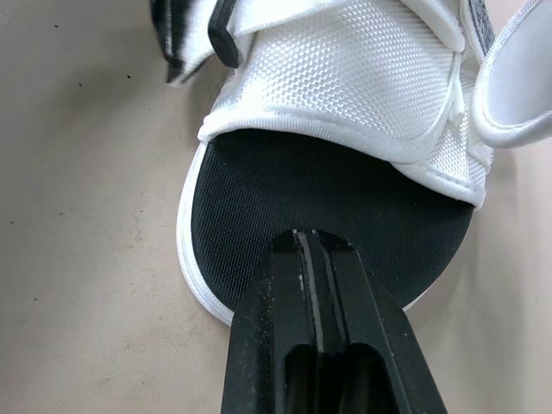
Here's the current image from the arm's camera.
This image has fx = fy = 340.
1. How far off is pixel (281, 244) from the sandal near (285, 189), in cm? Round it. Answer in JSON.
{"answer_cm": 3}
2. Pixel (387, 115) is how far from the camera, in cm? Round it. Answer in JSON.
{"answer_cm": 10}
3. Depth estimate for pixel (29, 323), please. Report lengths in cm. Round it. Answer in JSON.
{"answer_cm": 9}
4. Estimate the distance between the camera and the sandal near (285, 189). Report lengths in cm. Round it. Answer in JSON.
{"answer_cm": 10}
5. Can you tell me whether pixel (379, 12) or pixel (393, 237) is closer to the camera? Answer in JSON.
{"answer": "pixel (379, 12)"}
6. Pick the nearer of pixel (72, 266) and pixel (281, 244). Answer in JSON.
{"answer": "pixel (281, 244)"}
7. distance camera pixel (500, 111)
Report lengths in cm. Round it. Answer in JSON.
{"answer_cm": 11}
8. Measure how far pixel (387, 115) and pixel (379, 12) are from each other. Report lengths in cm. Round it. Answer in JSON.
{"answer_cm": 3}
